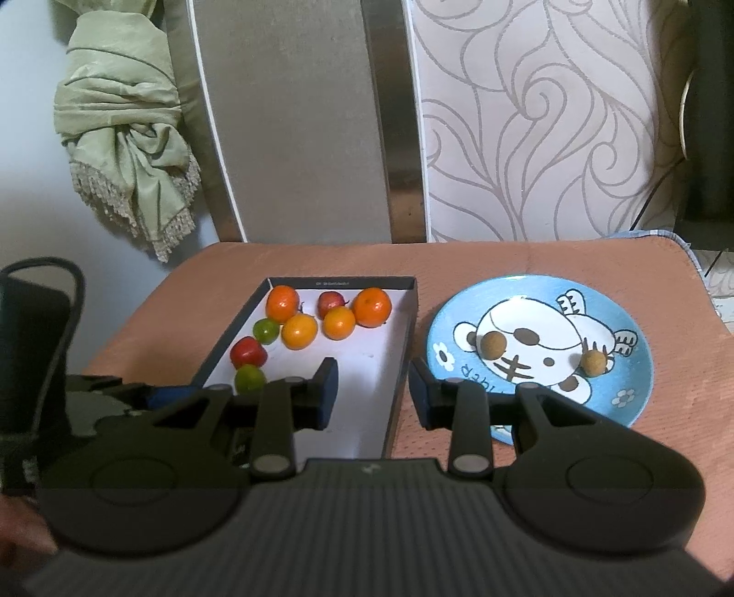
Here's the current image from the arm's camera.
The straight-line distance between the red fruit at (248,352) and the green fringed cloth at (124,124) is 17 inches.
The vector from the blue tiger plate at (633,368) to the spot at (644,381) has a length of 1 inch.
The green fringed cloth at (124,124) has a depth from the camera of 16 inches.
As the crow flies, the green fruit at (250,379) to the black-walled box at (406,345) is 5 inches.
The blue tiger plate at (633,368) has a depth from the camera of 9 inches.
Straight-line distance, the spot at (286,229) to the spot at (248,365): 14 inches.
